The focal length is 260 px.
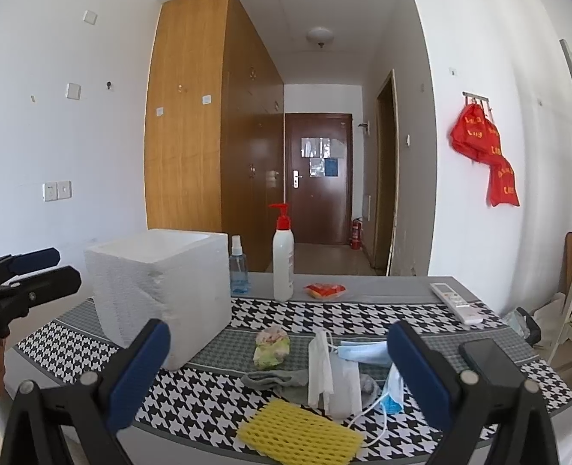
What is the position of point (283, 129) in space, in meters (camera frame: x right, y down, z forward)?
(-0.038, -1.547, 3.724)

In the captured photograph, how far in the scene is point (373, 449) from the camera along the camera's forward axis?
181 mm

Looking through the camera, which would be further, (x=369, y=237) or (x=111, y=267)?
(x=369, y=237)

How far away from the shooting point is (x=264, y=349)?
341 millimetres

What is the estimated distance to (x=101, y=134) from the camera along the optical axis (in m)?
1.146

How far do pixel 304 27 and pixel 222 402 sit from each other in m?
2.819

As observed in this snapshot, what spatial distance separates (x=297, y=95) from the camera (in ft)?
12.116

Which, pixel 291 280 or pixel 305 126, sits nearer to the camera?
pixel 291 280

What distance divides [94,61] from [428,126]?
6.489 ft

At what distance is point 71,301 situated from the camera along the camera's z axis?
3.200 feet

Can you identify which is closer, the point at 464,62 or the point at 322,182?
the point at 464,62

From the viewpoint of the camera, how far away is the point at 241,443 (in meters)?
0.196

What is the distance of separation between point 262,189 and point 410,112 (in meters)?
1.591

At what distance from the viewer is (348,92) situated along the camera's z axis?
3.575m

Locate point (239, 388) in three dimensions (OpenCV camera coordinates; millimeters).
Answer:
(-57, 192, 281)

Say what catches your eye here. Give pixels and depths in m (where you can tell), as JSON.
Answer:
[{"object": "yellow foam net", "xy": [301, 434]}, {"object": "small blue spray bottle", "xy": [238, 267], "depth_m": 0.562}, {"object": "white pump bottle", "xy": [283, 259], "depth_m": 0.511}, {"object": "white foam box", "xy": [162, 293], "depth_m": 0.277}, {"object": "grey sock", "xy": [278, 379], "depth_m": 0.266}, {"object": "white remote", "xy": [454, 296], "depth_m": 0.474}]

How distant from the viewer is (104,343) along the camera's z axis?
335 mm

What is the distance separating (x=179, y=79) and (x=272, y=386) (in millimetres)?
1823
